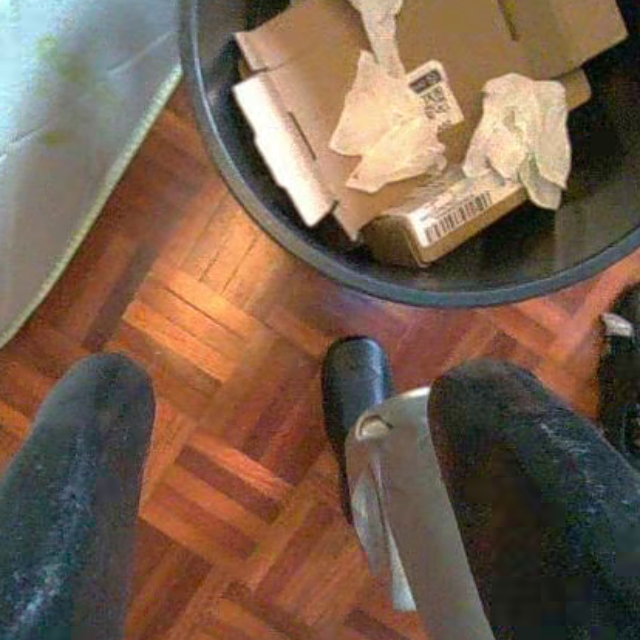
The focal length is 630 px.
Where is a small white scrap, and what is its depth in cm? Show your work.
Position in the image: (520, 141)
Opposite edges: (513, 180), (539, 83)
Size in pixels = sqrt((539 - 513)**2 + (180 - 83)**2) = 100 px
True size ~ 6.4 cm
Depth = focal length * true size / size in pixels = 630 * 6.4 / 100 = 40.3 cm
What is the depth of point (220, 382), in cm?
64.5
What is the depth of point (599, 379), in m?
0.619
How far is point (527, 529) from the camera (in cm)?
7.2
